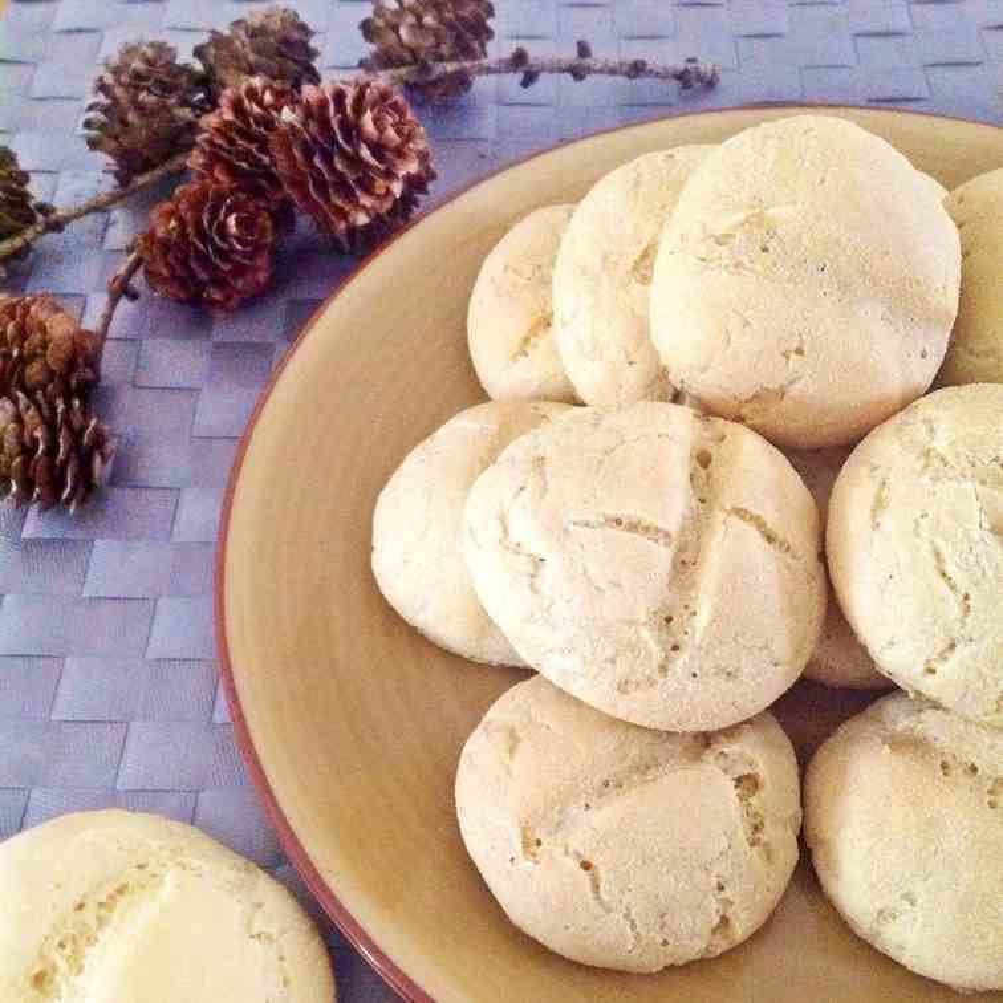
<question>How far from the camera would you say the thin twig near (559,64) is? Tell me briefly.</question>
<answer>Somewhere near 42.5 centimetres.</answer>
<question>Roughly how far is the round bread roll near (652,564) from the thin twig near (559,64) in the actual scene? Tell me briefly.</question>
<answer>~17.8 centimetres</answer>
<question>Which one is more in the foreground, the small pine cone near (353,158) or the point at (941,675)? Tell me briefly.</question>
<answer>The point at (941,675).</answer>
<question>Find the distance between the round bread roll near (652,564) and the camera. Tell me briefly.</question>
<answer>The camera is 28.9 centimetres from the round bread roll near (652,564).</answer>
<question>Tell me the distance between the point at (941,675) and the point at (755,287). Tell me briefly.</question>
<answer>Around 7.1 centimetres.</answer>
